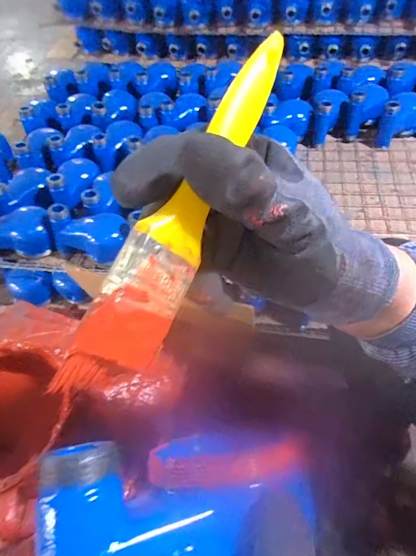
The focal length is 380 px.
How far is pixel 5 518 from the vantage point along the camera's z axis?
0.304 metres

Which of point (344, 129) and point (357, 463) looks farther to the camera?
point (344, 129)

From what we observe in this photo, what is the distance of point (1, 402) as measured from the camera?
38.5 centimetres

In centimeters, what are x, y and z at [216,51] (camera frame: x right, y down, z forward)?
(2.4, -61.9, 104.2)

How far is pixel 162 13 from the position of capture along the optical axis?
3.217 ft

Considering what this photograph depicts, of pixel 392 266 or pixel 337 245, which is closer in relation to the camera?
pixel 337 245

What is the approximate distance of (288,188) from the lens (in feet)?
0.562

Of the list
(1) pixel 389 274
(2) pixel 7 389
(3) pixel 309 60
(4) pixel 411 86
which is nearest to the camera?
(1) pixel 389 274

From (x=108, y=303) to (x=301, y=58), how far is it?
1.094m

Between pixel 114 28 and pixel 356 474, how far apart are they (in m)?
1.194

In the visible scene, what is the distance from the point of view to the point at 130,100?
0.897 metres

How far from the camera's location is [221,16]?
38.06 inches

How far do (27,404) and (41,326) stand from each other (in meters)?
0.129

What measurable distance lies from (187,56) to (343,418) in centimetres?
100.2

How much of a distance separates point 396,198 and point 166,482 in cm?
74.1

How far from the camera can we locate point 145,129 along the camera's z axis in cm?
83.9

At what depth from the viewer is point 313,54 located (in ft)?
3.295

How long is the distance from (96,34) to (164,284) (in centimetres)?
115.1

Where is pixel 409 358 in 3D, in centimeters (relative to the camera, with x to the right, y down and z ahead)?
(13.7, 5.5, 26.0)

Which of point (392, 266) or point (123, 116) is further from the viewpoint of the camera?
point (123, 116)

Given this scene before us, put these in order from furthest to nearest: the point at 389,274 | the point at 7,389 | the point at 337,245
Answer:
1. the point at 7,389
2. the point at 389,274
3. the point at 337,245

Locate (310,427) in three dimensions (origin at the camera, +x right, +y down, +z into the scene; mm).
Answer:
(193, 282, 720)

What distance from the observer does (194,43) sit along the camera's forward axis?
1.036m
